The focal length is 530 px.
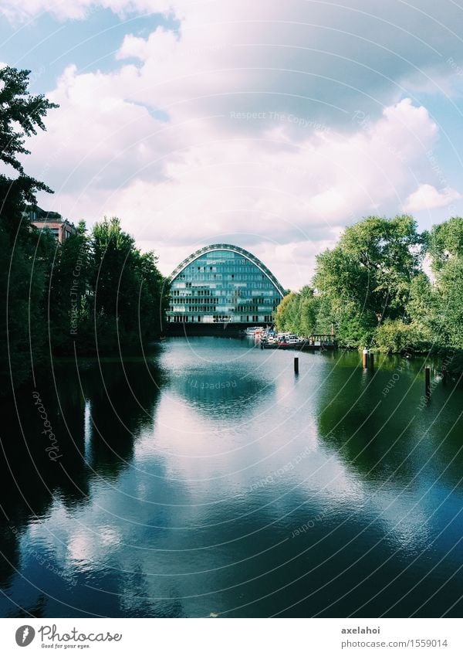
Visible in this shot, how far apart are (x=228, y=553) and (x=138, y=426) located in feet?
51.9

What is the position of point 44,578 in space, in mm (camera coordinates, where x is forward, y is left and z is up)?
(12719, 4455, -5952)

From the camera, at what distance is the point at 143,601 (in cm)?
1180

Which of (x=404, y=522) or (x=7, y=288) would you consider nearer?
(x=404, y=522)

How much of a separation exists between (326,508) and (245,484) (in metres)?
3.57

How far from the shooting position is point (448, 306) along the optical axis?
49094 millimetres

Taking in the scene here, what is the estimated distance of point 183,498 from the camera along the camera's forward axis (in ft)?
59.5

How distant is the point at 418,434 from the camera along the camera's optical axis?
26.6m

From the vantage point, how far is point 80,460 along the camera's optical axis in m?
22.2

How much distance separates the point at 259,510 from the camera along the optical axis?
17.1 meters

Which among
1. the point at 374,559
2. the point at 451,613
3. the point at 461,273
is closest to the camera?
the point at 451,613

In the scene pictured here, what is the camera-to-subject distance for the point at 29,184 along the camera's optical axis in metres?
36.4

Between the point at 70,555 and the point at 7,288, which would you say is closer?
the point at 70,555

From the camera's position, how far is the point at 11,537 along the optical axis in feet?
48.9

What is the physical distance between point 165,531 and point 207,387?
28.7 m

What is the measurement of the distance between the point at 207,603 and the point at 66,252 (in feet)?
197

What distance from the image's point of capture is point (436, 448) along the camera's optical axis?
79.0 ft

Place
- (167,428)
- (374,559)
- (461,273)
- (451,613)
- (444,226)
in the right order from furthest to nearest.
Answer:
(444,226) > (461,273) > (167,428) > (374,559) > (451,613)

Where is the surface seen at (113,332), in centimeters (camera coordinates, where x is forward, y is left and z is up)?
(7612, 1688, -66)

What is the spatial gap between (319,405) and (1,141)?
89.3 feet

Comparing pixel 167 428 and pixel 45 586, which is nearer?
pixel 45 586

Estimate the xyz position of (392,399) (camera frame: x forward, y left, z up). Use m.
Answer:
(36.50, -10.99, -4.90)

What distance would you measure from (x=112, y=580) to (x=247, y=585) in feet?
10.5
